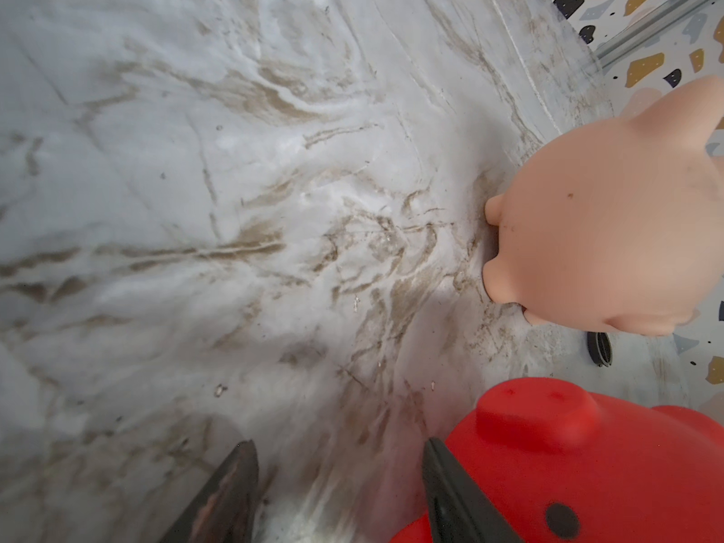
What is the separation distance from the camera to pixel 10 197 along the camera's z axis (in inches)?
2.86

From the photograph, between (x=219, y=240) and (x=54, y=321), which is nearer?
(x=54, y=321)

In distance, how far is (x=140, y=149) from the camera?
0.094 metres

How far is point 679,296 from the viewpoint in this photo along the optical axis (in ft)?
0.492

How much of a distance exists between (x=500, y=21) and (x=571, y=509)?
39.0 cm

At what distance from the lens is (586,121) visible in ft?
1.492

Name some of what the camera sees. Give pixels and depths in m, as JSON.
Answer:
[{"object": "peach pig", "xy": [613, 221], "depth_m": 0.151}]

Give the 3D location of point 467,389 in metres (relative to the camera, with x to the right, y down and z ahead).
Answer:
(0.057, 0.061, 0.169)

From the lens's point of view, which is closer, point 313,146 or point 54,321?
point 54,321

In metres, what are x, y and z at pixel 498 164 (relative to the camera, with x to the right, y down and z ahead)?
(0.107, -0.079, 0.252)

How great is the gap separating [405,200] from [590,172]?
0.298 ft

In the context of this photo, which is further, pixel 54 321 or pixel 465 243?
pixel 465 243

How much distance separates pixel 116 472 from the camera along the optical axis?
0.242ft

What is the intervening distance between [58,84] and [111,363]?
0.077 m

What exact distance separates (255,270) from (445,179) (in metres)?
0.140

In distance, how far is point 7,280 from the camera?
69mm

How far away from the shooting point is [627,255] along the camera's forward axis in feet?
0.489

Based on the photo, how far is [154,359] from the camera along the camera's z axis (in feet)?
0.276
